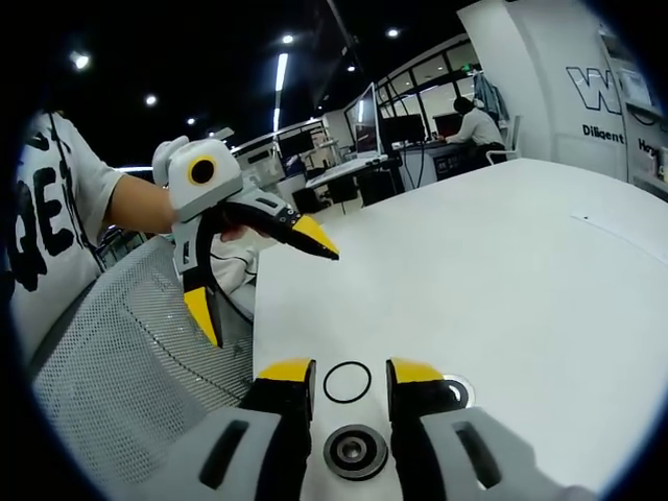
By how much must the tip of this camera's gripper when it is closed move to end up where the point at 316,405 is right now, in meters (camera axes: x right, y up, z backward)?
(-0.027, -0.066, -0.031)

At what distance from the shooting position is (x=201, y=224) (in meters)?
0.181

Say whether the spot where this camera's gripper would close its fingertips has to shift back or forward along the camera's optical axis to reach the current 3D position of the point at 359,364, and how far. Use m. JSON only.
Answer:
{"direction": "forward", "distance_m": 0.059}

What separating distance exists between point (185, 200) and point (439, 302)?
0.902 feet

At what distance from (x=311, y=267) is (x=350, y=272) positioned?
3.44 inches

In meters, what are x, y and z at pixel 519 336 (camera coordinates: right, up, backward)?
(0.157, -0.073, -0.141)

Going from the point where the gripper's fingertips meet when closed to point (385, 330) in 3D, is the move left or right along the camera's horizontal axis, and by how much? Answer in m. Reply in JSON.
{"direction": "right", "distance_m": 0.039}

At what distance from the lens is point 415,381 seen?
0.077 metres

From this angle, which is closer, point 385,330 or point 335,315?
point 385,330

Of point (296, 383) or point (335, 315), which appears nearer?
point (296, 383)

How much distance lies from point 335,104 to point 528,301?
16.989 feet

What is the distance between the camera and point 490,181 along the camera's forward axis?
20.78 inches

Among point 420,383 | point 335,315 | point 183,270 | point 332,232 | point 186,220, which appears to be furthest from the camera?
point 332,232

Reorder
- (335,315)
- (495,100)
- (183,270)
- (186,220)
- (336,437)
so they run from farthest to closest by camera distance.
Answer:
(495,100) > (335,315) > (186,220) > (183,270) > (336,437)

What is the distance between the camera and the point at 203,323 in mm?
134

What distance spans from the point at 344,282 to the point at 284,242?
5.40 inches

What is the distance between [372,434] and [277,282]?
1.018 ft

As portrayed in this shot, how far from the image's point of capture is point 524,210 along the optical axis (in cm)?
32.5

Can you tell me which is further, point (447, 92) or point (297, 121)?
point (297, 121)

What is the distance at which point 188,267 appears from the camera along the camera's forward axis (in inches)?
6.01

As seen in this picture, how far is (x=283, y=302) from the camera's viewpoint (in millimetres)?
317

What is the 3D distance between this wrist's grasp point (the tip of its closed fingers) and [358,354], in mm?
78

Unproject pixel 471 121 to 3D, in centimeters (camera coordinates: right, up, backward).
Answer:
(107.1, 112.8, -137.3)

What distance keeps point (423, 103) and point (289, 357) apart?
13.855ft

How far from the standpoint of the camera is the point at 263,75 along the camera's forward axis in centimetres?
237.1

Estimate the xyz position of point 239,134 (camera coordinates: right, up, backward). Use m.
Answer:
(-2.262, 2.638, -3.872)

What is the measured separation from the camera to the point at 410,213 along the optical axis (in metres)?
0.479
